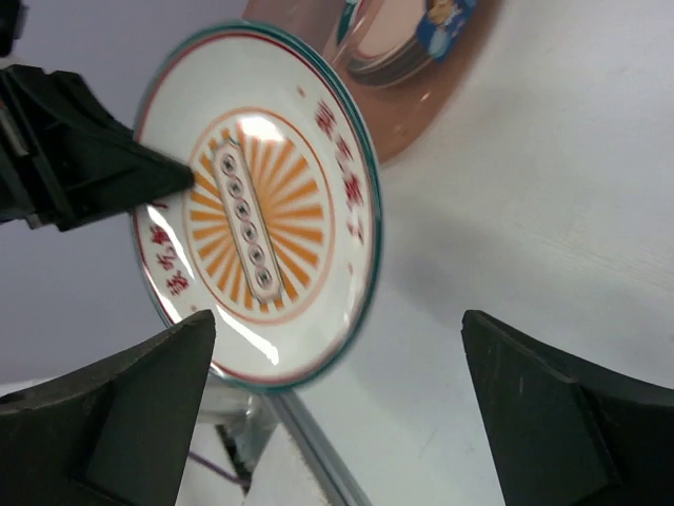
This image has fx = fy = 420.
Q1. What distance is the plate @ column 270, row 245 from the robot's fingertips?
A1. about 10.6 centimetres

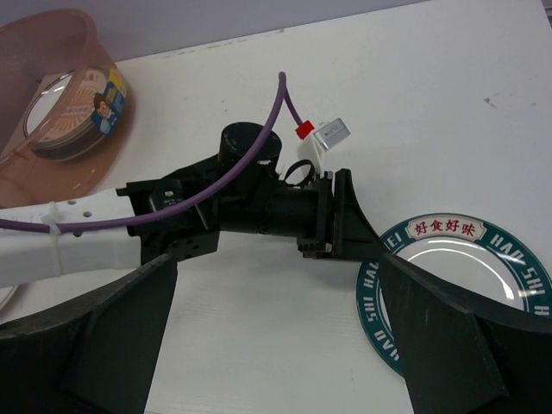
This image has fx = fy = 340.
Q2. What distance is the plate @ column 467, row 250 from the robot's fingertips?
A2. about 33.5 centimetres

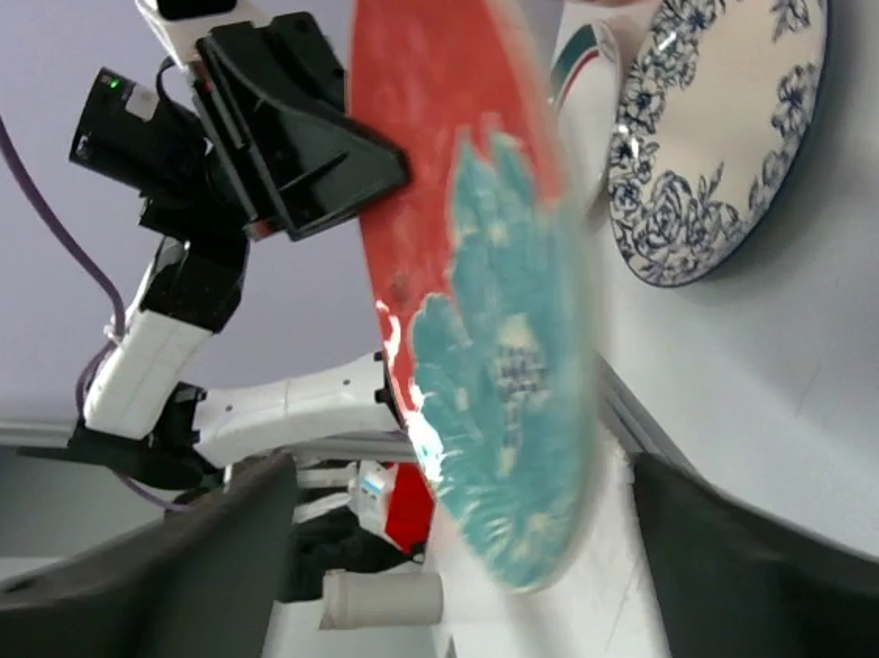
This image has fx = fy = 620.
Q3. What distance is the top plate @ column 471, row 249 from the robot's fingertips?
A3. about 7.9 centimetres

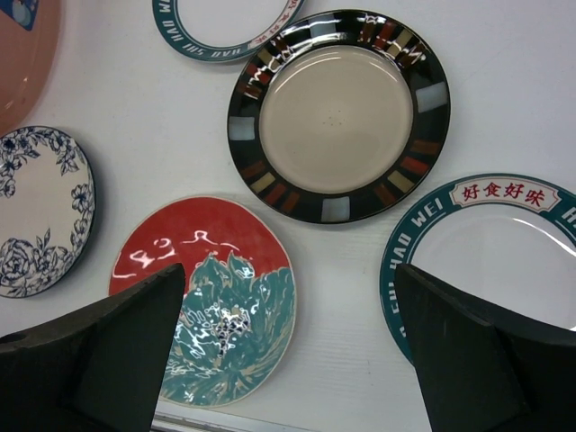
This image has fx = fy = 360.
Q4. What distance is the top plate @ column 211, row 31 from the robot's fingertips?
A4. about 38.8 centimetres

